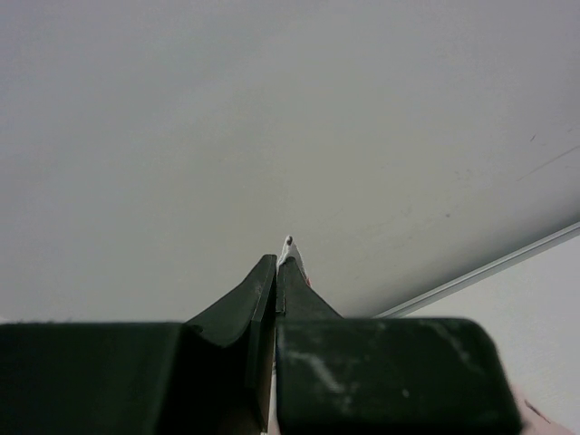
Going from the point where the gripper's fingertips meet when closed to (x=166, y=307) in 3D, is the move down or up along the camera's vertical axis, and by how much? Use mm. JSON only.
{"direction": "down", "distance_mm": 140}

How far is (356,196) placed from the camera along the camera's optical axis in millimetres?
574

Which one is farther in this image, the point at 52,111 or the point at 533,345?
the point at 533,345

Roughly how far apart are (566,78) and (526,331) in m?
0.395

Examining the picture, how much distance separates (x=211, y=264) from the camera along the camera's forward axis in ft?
1.984

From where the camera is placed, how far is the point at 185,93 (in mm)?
433

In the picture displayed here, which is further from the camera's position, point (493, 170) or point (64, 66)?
point (493, 170)

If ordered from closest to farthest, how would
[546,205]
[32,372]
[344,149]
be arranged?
[32,372] < [344,149] < [546,205]

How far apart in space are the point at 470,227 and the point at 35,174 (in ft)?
2.323

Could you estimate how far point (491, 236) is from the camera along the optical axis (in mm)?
688

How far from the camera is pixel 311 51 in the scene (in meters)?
0.426

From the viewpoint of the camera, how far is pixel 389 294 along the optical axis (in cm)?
73.7

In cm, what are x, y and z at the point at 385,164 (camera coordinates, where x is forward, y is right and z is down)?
(54.7, 14.4, -9.0)

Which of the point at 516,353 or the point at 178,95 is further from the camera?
the point at 516,353

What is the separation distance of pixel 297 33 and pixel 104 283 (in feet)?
1.600

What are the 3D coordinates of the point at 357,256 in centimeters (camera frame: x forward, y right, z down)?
(65.7, 12.1, 6.4)

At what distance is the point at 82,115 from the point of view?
16.85 inches

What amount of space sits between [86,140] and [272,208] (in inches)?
10.62

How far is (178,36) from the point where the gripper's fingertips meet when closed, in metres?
0.354

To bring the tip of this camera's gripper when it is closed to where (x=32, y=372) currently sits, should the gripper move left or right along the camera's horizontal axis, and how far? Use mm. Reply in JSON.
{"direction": "left", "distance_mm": 17}

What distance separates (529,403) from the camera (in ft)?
1.661

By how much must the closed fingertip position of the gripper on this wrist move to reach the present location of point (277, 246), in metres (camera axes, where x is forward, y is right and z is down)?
(0.459, -0.019, 0.025)

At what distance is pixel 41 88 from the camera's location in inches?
15.88

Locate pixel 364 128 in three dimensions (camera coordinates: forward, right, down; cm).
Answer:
(50.3, 10.3, -13.4)

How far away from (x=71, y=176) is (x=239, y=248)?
0.870ft

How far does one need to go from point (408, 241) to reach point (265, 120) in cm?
35.7

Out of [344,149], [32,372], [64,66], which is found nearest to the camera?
[32,372]
